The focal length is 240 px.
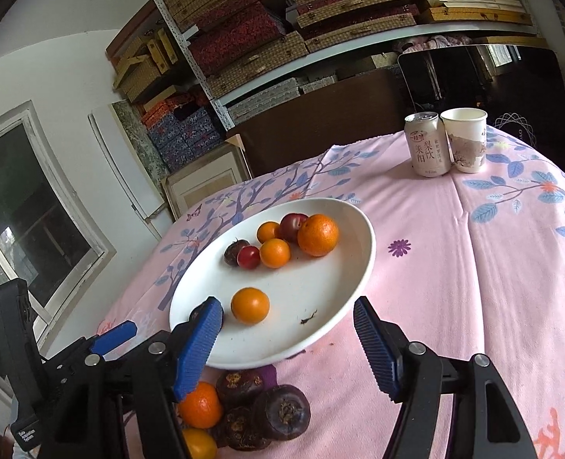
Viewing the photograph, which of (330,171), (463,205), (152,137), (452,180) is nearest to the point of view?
(463,205)

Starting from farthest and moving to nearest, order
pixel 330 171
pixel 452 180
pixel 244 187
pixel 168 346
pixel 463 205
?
1. pixel 244 187
2. pixel 330 171
3. pixel 452 180
4. pixel 463 205
5. pixel 168 346

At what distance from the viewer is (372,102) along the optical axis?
0.899 meters

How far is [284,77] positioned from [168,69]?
72.5cm

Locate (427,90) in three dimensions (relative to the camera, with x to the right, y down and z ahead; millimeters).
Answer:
(573, -565, 721)

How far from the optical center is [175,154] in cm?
144.2

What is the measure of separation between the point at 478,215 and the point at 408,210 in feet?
0.298

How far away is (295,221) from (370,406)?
8.49 inches

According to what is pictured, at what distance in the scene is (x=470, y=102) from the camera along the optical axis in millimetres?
662

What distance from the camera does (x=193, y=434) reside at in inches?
4.89

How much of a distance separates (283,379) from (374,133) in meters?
1.057

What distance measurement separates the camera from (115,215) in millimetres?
1170

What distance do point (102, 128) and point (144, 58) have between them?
0.509 metres

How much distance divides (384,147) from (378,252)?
0.303m

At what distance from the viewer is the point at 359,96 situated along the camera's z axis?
90.8 cm

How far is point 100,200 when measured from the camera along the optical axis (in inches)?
43.01

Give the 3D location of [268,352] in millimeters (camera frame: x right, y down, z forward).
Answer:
(-13, 107, 190)

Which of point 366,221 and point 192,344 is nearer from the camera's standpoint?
point 192,344

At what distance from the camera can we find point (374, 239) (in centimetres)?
21.1

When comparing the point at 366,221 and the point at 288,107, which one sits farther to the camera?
the point at 288,107

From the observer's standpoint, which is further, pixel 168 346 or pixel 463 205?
pixel 463 205

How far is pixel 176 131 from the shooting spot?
1341mm

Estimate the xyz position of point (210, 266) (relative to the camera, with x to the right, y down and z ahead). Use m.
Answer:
(-0.106, 0.054, 0.341)
